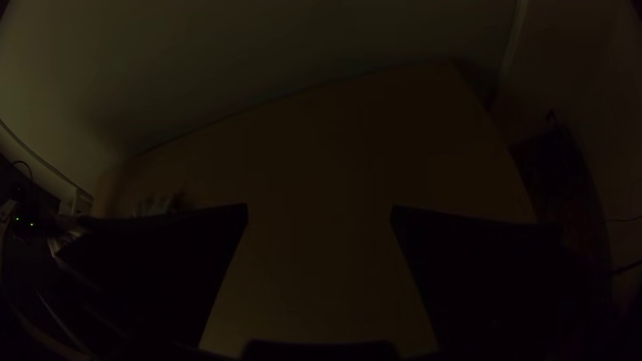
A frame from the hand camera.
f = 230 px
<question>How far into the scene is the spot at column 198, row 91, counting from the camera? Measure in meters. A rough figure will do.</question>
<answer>0.44 meters</answer>
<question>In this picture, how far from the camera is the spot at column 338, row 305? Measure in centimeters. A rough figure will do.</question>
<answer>25 centimeters</answer>
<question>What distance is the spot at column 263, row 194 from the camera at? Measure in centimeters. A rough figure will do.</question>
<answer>36 centimeters</answer>
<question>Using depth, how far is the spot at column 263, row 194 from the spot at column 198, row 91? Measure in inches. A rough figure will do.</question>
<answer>11 inches</answer>
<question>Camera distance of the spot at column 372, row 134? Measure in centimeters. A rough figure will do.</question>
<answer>36 centimeters</answer>
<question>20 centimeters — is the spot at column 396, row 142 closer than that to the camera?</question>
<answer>no</answer>
